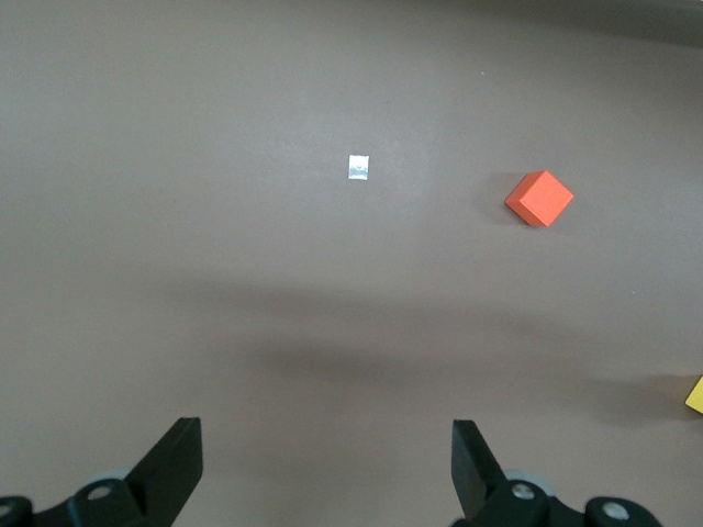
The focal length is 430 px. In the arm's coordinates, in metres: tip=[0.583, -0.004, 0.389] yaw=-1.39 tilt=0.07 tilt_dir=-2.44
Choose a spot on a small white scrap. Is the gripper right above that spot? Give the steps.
Small white scrap: pixel (357, 161)
Spot straight below the gripper: (336, 270)
Error right in the image ~ 0.030 m
Error up in the image ~ 0.139 m
Image right, in the arm's axes = (cos(yaw), sin(yaw)) = (cos(-1.39), sin(-1.39)) = (0.180, -0.984)
Image up, in the arm's axes = (-sin(yaw), cos(yaw)) = (0.984, 0.180)
Move = error right * image right + error up * image up = 0.030 * (0.180, -0.984) + 0.139 * (0.984, 0.180) = (0.142, -0.004) m
Goal = tip + move = (0.583, -0.004) + (0.142, -0.004) = (0.725, -0.008) m
Length of the move = sqrt(0.142**2 + (-0.004)**2) = 0.142 m
Lined up (within 0.02 m)? 0.142 >= 0.02, so no
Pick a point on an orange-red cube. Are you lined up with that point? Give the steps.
Orange-red cube: pixel (540, 197)
Spot straight below the gripper: (336, 270)
Error right in the image ~ 0.247 m
Error up in the image ~ 0.090 m
Image right, in the arm's axes = (cos(yaw), sin(yaw)) = (cos(-1.39), sin(-1.39)) = (0.180, -0.984)
Image up, in the arm's axes = (-sin(yaw), cos(yaw)) = (0.984, 0.180)
Move = error right * image right + error up * image up = 0.247 * (0.180, -0.984) + 0.090 * (0.984, 0.180) = (0.133, -0.227) m
Goal = tip + move = (0.583, -0.004) + (0.133, -0.227) = (0.716, -0.231) m
Length of the move = sqrt(0.133**2 + (-0.227)**2) = 0.263 m
Lined up (within 0.02 m)? 0.263 >= 0.02, so no
